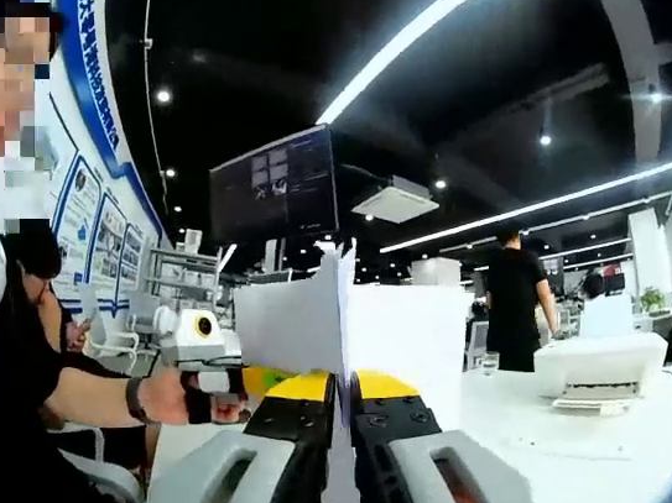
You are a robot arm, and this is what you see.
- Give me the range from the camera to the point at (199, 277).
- The range from the camera to the point at (199, 277) is 179.7 in.
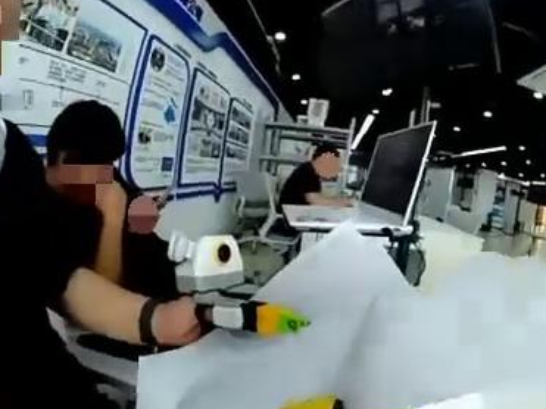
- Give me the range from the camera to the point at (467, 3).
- The range from the camera to the point at (467, 3) is 18.5 in.
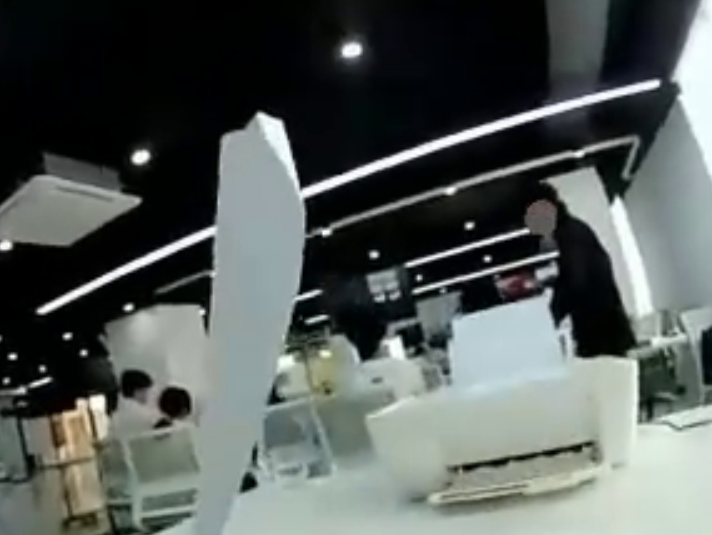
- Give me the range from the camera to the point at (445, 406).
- The range from the camera to the point at (445, 406) is 29.9 in.
